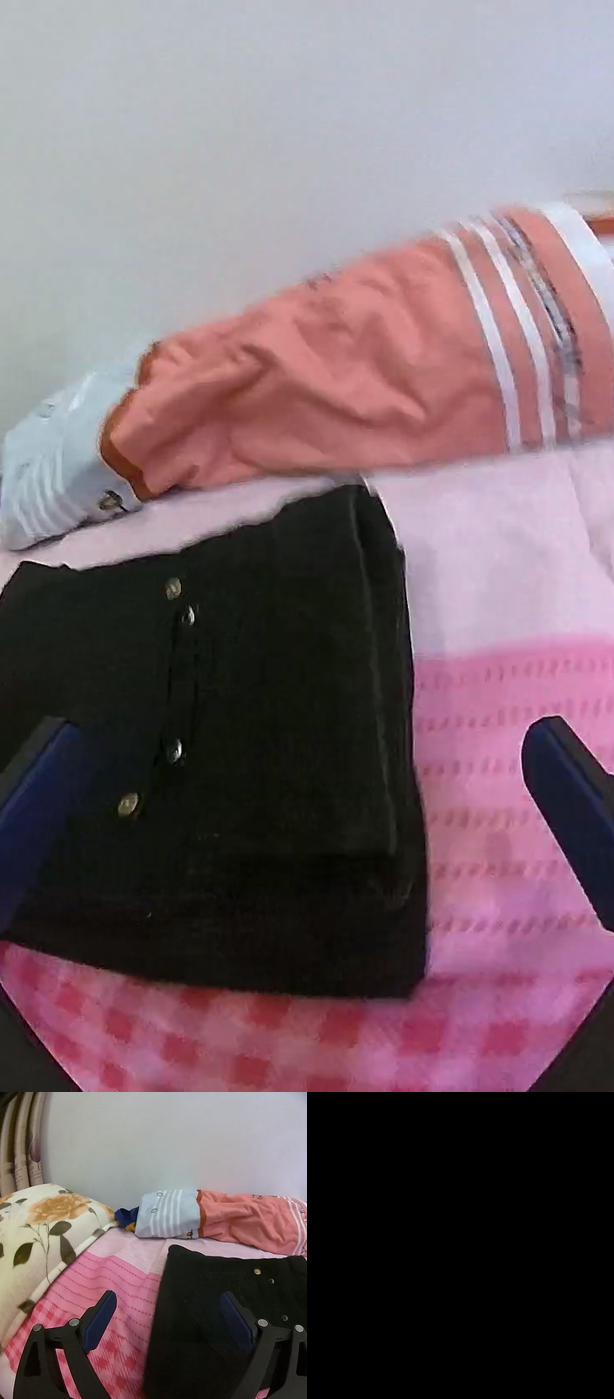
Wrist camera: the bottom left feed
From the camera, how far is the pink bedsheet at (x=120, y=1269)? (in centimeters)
About 24.5 centimeters.
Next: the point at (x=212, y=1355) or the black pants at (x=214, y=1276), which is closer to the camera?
The point at (x=212, y=1355).
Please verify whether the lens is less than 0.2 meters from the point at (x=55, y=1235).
No.
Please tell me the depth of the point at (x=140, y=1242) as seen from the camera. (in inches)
About 13.0 inches.
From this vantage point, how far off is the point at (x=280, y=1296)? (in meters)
About 0.133 meters.
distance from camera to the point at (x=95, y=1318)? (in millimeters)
About 75 millimeters.
